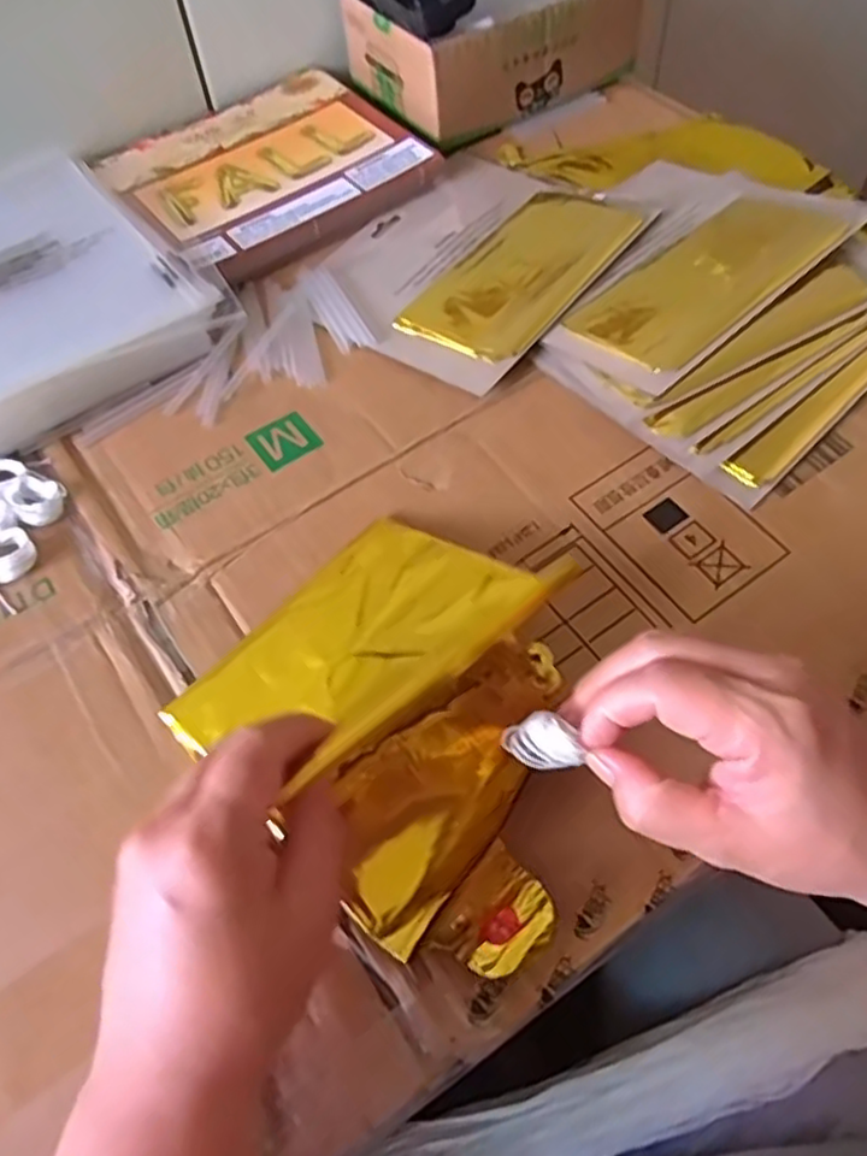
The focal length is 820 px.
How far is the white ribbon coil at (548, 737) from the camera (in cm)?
29.3
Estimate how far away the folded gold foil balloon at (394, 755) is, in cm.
34.9
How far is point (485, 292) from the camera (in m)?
0.50
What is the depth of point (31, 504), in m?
0.43
